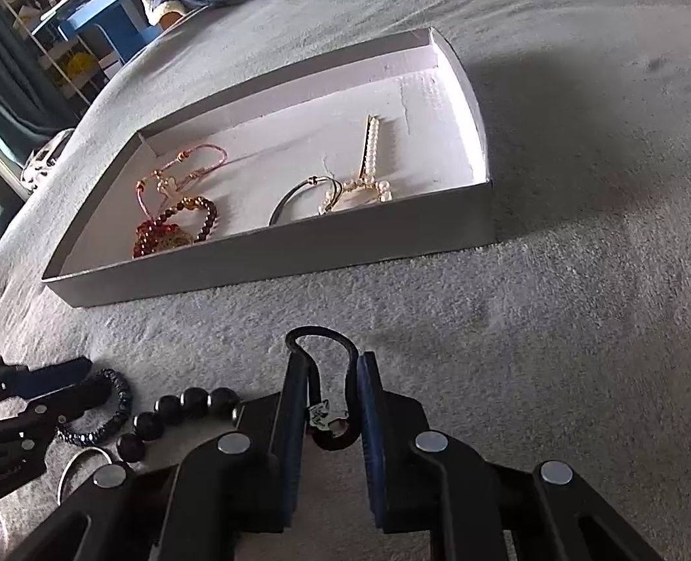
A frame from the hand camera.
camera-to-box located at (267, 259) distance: 7.5 inches
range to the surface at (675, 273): 5.0 inches
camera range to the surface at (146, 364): 7.7 inches
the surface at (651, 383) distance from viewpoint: 4.3 inches
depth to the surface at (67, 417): 6.7 inches
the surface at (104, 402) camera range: 7.5 inches
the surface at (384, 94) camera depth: 10.9 inches
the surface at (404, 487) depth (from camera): 2.8 inches
